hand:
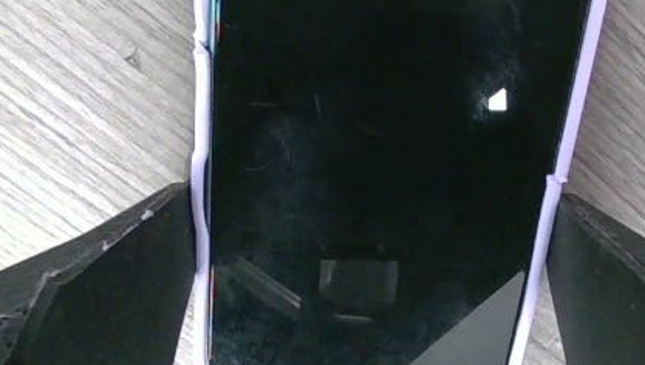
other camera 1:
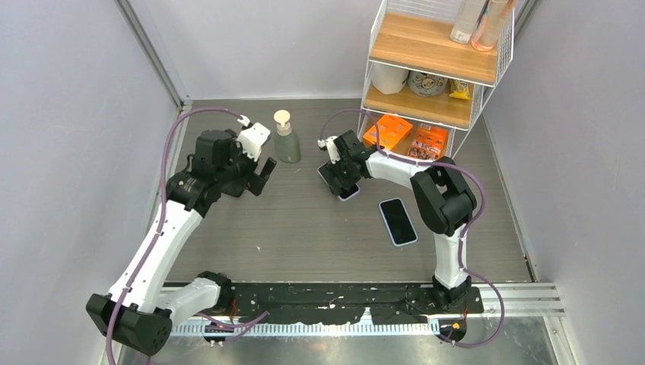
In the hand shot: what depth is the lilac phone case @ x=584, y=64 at 4.9 inches
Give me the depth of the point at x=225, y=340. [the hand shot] 6.2 inches
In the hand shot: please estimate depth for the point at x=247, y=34 5.0 inches
